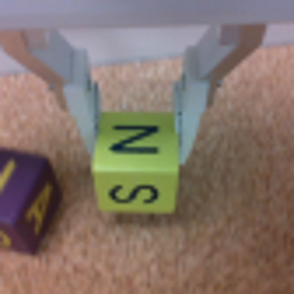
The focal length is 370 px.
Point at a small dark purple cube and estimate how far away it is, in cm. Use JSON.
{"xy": [22, 190], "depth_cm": 15.3}
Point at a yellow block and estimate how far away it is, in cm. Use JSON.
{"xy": [134, 166], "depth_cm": 15.3}
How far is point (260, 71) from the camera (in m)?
0.240
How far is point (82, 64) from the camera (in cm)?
14.2
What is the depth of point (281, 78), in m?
0.236
